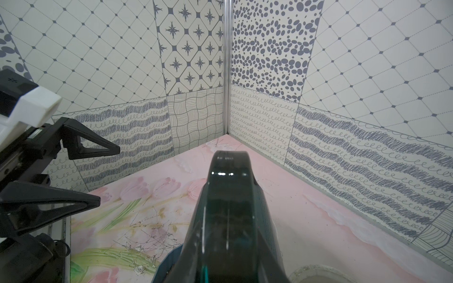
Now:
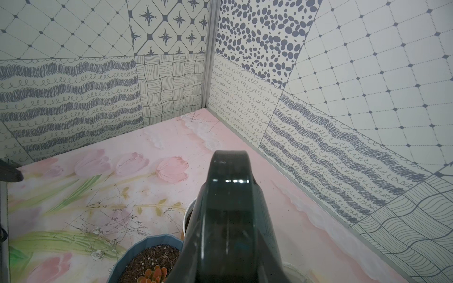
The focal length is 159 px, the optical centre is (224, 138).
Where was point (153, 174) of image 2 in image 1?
[184, 195]
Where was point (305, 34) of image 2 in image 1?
[309, 51]
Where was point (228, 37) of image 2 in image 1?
[241, 69]
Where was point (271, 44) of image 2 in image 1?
[280, 66]
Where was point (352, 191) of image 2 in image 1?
[400, 196]
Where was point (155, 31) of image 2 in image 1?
[182, 74]
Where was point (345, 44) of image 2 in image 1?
[349, 50]
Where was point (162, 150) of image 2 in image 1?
[191, 173]
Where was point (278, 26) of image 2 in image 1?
[284, 50]
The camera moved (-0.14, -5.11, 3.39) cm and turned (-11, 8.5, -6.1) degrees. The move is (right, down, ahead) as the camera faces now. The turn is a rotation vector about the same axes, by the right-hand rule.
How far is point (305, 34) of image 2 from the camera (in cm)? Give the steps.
Same point in image 1: (309, 51)
Lens distortion: small, but non-square pixels can throw off triangulation
Estimated depth ≈ 46.2 cm
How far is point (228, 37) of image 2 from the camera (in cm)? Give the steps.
Same point in image 1: (241, 69)
Lens distortion: small, but non-square pixels can throw off triangulation
Estimated depth ≈ 66.2 cm
